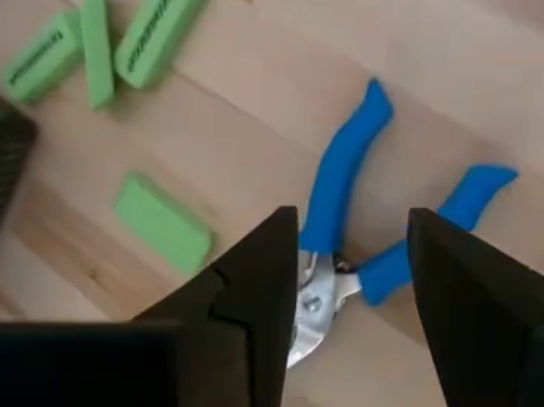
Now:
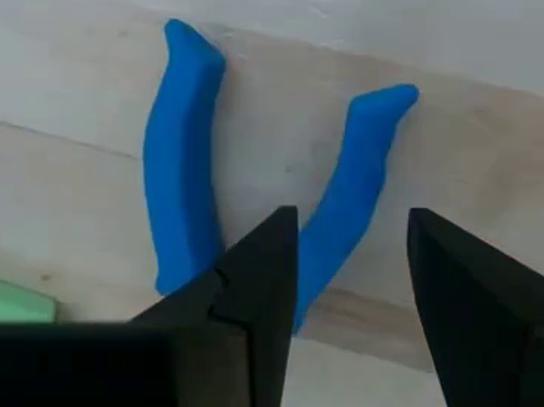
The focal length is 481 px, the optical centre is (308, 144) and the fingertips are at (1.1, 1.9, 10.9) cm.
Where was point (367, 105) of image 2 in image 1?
[480, 172]
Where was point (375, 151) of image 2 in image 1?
[478, 203]
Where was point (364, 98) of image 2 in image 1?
[479, 167]
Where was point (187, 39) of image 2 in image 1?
[379, 93]
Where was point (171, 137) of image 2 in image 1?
[346, 149]
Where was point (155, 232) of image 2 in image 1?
[316, 205]
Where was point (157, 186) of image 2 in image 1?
[323, 177]
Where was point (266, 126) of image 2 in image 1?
[405, 163]
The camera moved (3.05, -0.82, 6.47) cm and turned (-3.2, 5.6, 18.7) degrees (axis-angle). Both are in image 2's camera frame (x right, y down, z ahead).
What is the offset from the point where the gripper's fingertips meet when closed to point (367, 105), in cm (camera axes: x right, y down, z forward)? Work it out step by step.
In image 1: (480, 172)
Lens distortion: small
Without the rotation = (480, 172) rotated by (3.2, -5.6, -18.7) degrees = (425, 98)
Shift in x = 425 − 367 = 58 px
Pixels from centre = 425 − 308 = 117 px
Depth = (focal length × move right − pixels from centre × move ahead) / shift = (481 × 3.05 − 117 × 6.47) / 58 = (1467.05 − 756.99) / 58 = 710.06 / 58 = 12.2 cm
Right of the camera = (x − centre x) × depth / focal length = (367 − 308) × 12.2 / 481 = 1.5 cm
Down from the camera = (y − centre y) × depth / focal length = (105 − 144) × 12.2 / 481 = -1.0 cm
Offset = (right, down, depth) − fingertips = (1.5, -1.0, 12.2) − (1.1, 1.9, 10.9) = (0.4, -2.9, 1.3) cm
Between the fingers? no
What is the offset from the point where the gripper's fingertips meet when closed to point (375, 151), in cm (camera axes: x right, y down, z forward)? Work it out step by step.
In image 1: (478, 203)
Lens distortion: small
Without the rotation = (478, 203) rotated by (3.2, -5.6, -18.7) degrees = (432, 127)
Shift in x = 432 − 375 = 57 px
Pixels from centre = 432 − 308 = 124 px
Depth = (focal length × move right − pixels from centre × move ahead) / shift = (481 × 3.05 − 124 × 6.47) / 57 = (1467.05 − 802.28) / 57 = 664.77 / 57 = 11.7 cm
Right of the camera = (x − centre x) × depth / focal length = (375 − 308) × 11.7 / 481 = 1.6 cm
Down from the camera = (y − centre y) × depth / focal length = (151 − 144) × 11.7 / 481 = 0.2 cm
Offset = (right, down, depth) − fingertips = (1.6, 0.2, 11.7) − (1.1, 1.9, 10.9) = (0.5, -1.7, 0.8) cm
Between the fingers? maybe
